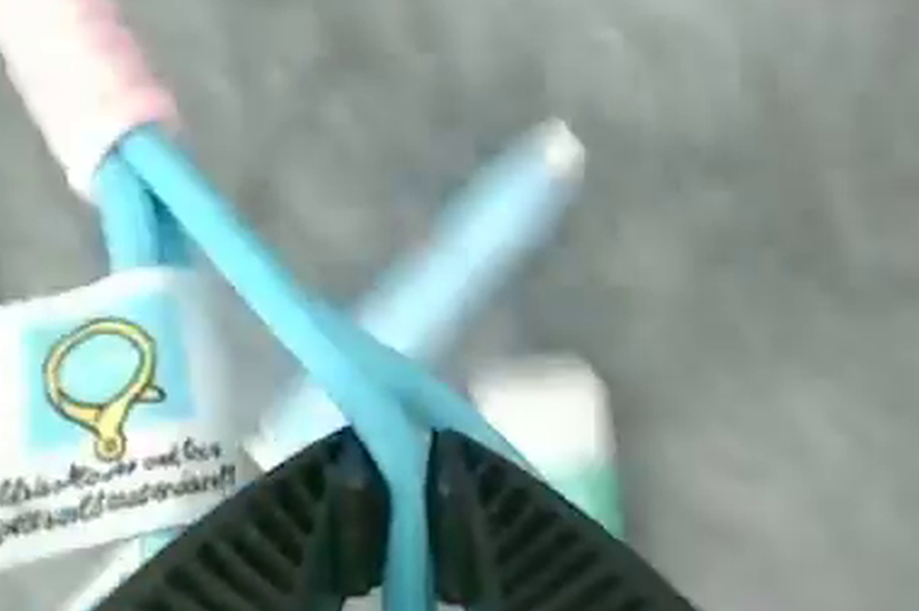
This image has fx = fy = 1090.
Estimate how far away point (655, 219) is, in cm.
18.3
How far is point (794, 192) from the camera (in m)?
0.182
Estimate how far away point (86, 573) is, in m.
0.193
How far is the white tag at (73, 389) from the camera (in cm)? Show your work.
Actual span ≈ 3.2 cm
Edge pixels: (51, 298), (111, 540)
Span in the image = √((111 − 51)² + (540 − 298)²) = 249 px
Distance = focal length × actual span / span in the image = 1090 × 3.2 / 249 = 14.0 cm
